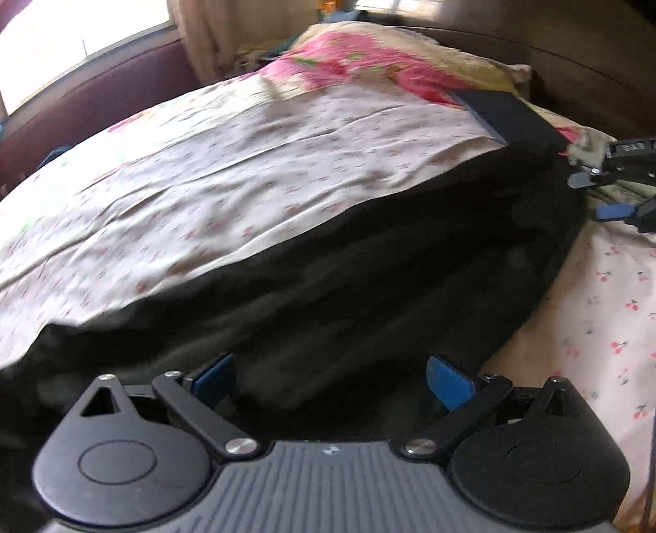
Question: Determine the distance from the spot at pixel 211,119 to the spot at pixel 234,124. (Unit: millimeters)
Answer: 89 millimetres

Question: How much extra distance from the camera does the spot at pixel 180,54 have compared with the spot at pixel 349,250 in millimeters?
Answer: 1144 millimetres

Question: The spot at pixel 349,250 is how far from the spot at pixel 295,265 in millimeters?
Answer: 41 millimetres

